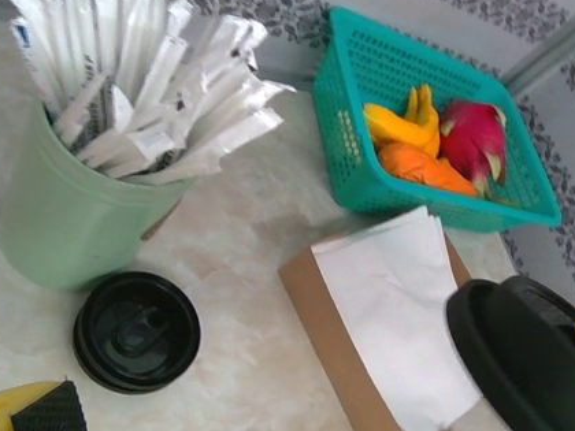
A curtain is lowered over the photo from its top edge. Which of the mint-green cup or the black lid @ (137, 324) gets covered first?
A) the mint-green cup
B) the black lid
Answer:
A
Suppose a haze effect is added that grows stronger toward the top of the picture; which of the black lid or the mint-green cup looks hazier?
A) the black lid
B) the mint-green cup
Answer:
B
Suppose the image were accidentally flipped left-to-right. On which side of centre would the black lid then be, left or right?
A) right
B) left
Answer:
A
